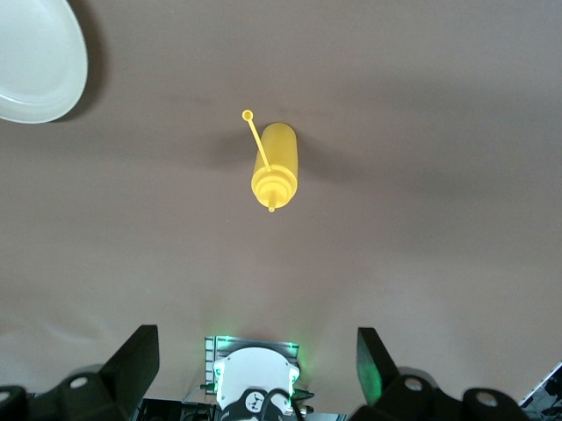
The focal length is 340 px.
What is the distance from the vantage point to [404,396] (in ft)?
0.32

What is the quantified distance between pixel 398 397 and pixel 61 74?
0.50m

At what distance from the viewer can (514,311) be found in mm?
645

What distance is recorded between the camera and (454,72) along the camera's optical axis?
41.7 cm

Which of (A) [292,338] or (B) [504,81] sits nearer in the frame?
(B) [504,81]

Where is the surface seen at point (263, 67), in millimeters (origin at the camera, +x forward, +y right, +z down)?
(420, -24, -179)

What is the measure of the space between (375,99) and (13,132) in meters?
0.50

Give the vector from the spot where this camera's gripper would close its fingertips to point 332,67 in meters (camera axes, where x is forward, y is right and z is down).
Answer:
(0.253, 0.071, -0.238)

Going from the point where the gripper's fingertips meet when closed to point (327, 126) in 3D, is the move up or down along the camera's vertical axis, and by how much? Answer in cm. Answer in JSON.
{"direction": "up", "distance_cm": 17.4}

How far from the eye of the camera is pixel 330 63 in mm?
415

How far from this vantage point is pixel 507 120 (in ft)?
1.47

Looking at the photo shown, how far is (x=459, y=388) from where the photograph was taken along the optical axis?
785 millimetres

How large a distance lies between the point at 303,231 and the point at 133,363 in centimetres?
43.8

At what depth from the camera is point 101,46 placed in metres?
0.41

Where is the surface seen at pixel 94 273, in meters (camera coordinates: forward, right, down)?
(0.611, -0.342, 0.111)

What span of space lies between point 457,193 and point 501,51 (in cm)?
19.5

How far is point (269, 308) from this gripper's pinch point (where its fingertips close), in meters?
0.50

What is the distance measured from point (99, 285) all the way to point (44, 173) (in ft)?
0.76

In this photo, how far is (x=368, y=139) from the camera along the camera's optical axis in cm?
46.5

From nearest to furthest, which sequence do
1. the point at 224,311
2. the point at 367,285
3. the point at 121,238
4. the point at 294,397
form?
the point at 121,238, the point at 367,285, the point at 224,311, the point at 294,397

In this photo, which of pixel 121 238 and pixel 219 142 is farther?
pixel 121 238

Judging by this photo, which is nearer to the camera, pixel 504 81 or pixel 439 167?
pixel 504 81

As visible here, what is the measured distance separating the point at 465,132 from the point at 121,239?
1.811 feet

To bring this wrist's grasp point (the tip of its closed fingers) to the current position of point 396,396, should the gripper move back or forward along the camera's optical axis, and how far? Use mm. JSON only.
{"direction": "back", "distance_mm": 64}

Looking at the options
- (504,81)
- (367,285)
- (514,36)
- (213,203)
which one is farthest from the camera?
(367,285)

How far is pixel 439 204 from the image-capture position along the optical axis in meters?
0.52

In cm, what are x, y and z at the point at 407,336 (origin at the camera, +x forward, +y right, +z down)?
(68.8, 25.4, 25.4)
